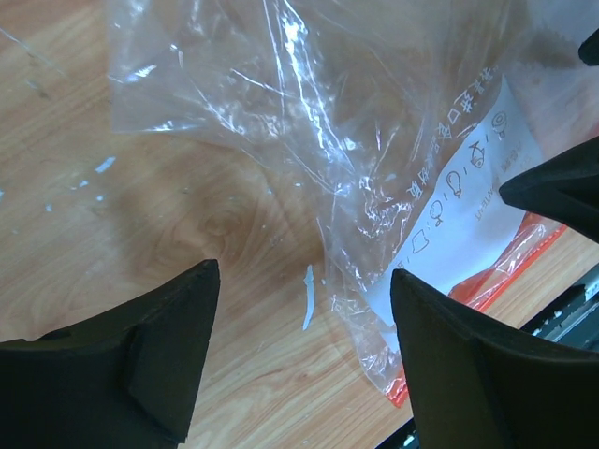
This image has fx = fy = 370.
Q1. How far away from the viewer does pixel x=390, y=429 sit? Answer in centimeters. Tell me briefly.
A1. Somewhere near 21.6 cm.

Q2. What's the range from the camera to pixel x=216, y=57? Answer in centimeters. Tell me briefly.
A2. Around 14.4 cm.

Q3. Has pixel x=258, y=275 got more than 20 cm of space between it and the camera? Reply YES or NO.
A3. NO

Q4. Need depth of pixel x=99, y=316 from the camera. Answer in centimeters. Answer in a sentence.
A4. It's about 8.8 cm away.

